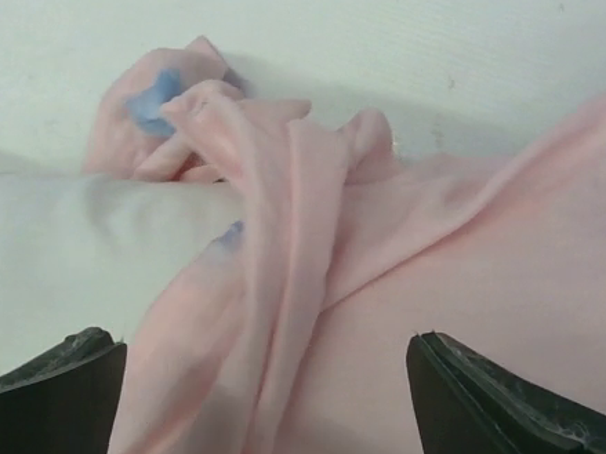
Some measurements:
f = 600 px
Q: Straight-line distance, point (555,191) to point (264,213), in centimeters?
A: about 10.4 cm
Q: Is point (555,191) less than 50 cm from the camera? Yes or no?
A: yes
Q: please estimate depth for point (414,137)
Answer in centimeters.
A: about 38.5 cm
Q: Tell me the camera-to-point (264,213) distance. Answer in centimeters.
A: about 20.4 cm
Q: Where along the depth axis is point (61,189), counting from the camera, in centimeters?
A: about 24.6 cm
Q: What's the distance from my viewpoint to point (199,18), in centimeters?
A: about 43.5 cm
